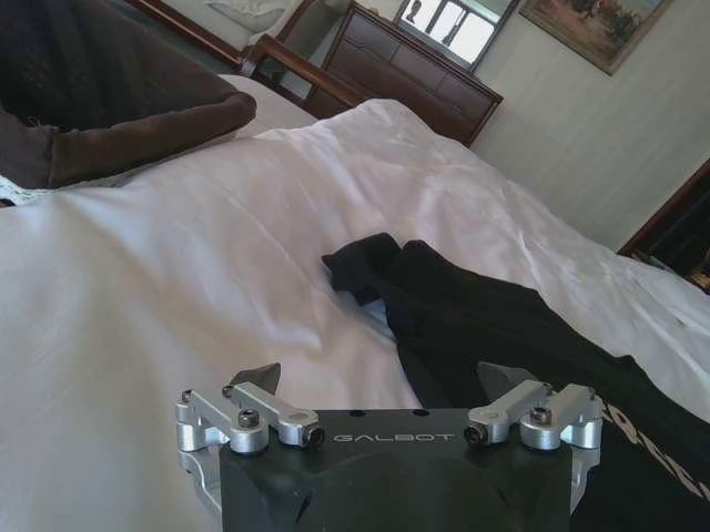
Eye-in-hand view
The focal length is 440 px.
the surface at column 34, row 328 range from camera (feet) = 0.5
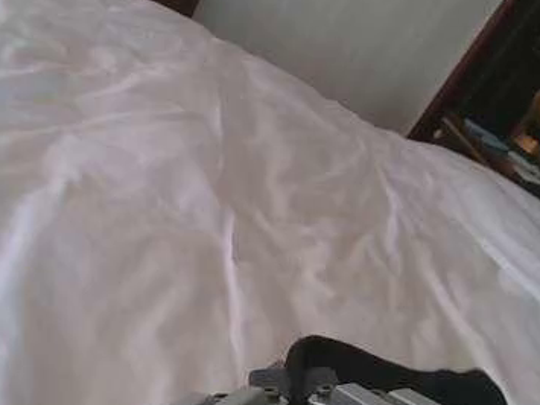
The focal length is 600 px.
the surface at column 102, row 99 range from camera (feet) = 2.6
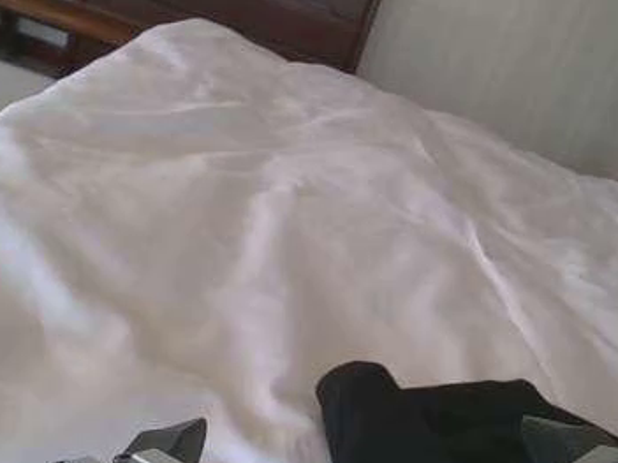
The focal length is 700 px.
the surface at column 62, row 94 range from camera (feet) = 2.1
